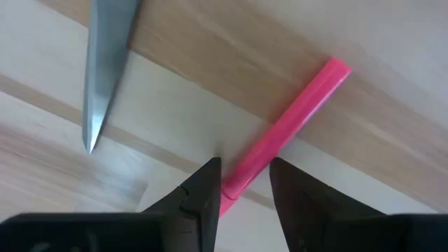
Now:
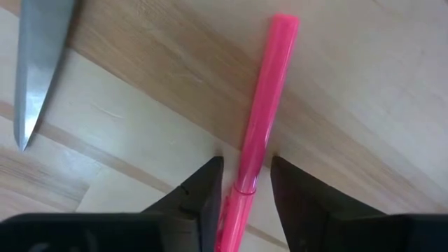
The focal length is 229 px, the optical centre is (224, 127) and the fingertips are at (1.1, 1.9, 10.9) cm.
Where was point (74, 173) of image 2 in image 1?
[134, 174]
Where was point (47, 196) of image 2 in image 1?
[110, 196]
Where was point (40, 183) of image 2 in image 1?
[104, 184]
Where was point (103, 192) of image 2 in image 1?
[160, 190]
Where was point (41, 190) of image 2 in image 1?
[104, 190]
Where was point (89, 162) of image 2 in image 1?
[148, 162]
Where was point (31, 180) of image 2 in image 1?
[96, 182]
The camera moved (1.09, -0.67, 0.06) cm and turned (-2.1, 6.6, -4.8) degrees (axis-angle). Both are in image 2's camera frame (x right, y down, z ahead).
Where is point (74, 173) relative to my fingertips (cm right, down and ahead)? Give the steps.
In image 1: (134, 174)
Lens distortion: small
Without the rotation = (134, 174) rotated by (2.1, -6.6, 4.8) degrees = (99, 158)
Disparity in x = 99 - 74 = 25 px
Pixels from centre = 99 - 224 = -125 px
Depth = (focal length × move right - pixels from centre × move ahead) / disparity = (229 × 1.09 - (-125) × 0.06) / 25 = (249.61 - (-7.5)) / 25 = 257.11 / 25 = 10.3 cm
Right of the camera ≈ -6.9 cm
Down from the camera ≈ 2.1 cm
Offset = (right, down, depth) - fingertips = (-6.9, 2.1, 10.3) - (1.1, 1.9, 10.9) = (-8.0, 0.2, -0.6) cm
Would the fingertips close on that exact spot? no
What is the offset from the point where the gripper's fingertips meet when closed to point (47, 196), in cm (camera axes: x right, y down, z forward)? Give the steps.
In image 1: (110, 196)
Lens distortion: small
Without the rotation = (110, 196) rotated by (2.1, -6.6, 4.8) degrees = (71, 180)
Disparity in x = 71 - 47 = 24 px
Pixels from centre = 71 - 224 = -153 px
Depth = (focal length × move right - pixels from centre × move ahead) / disparity = (229 × 1.09 - (-153) × 0.06) / 24 = (249.61 - (-9.18)) / 24 = 258.79 / 24 = 10.8 cm
Right of the camera ≈ -8.5 cm
Down from the camera ≈ 3.3 cm
Offset = (right, down, depth) - fingertips = (-8.5, 3.3, 10.8) - (1.1, 1.9, 10.9) = (-9.6, 1.4, -0.1) cm
Would the fingertips close on that exact spot? no
